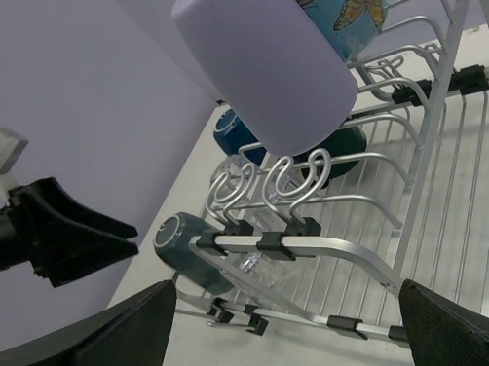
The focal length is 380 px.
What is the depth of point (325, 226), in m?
0.545
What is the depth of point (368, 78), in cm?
46.1
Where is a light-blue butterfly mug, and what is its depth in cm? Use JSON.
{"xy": [347, 13], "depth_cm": 25.1}
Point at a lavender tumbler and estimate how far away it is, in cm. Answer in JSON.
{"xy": [254, 42], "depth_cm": 20.1}
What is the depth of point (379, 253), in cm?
46.8
